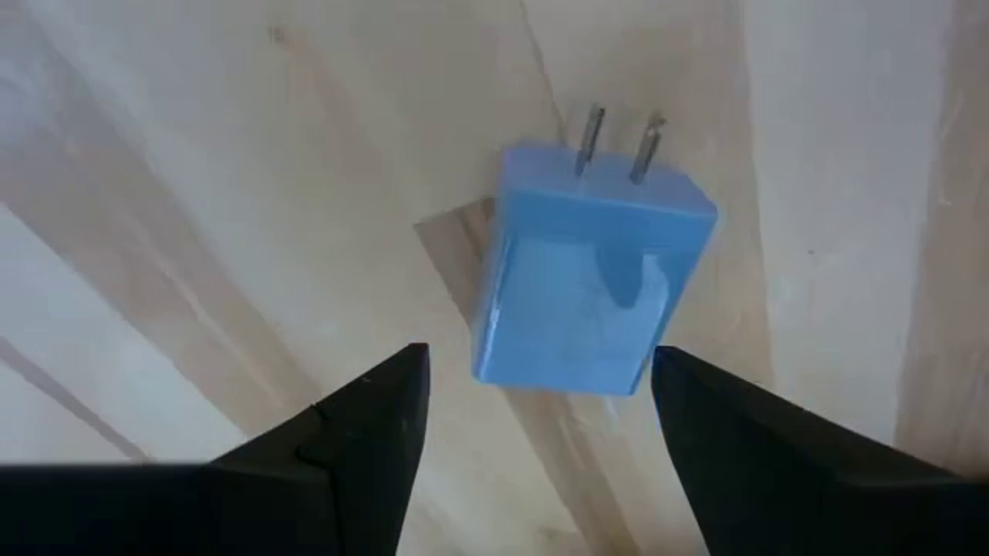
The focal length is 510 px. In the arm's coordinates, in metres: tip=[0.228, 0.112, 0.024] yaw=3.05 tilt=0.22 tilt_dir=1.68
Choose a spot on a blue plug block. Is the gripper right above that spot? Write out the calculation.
Blue plug block: at (598, 238)
Spot straight below the gripper: (537, 334)
Offset right in the image ≈ 0.012 m
Offset up in the image ≈ 0.026 m
Image right, in the arm's axes = (cos(yaw), sin(yaw)) = (cos(3.05), sin(3.05)) = (-0.996, 0.091)
Image up, in the arm's axes = (-sin(yaw), cos(yaw)) = (-0.091, -0.996)
Move = offset right × image right + offset up × image up = 0.012 × (-0.996, 0.091) + 0.026 × (-0.091, -0.996) = (-0.014, -0.025) m
Target = tip + move = (0.228, 0.112) + (-0.014, -0.025) = (0.214, 0.087) m
Length of the move = √((-0.014)² + (-0.025)²) = 0.029 m
Lined up (within 0.02 m)? 0.029 ≥ 0.02, so no
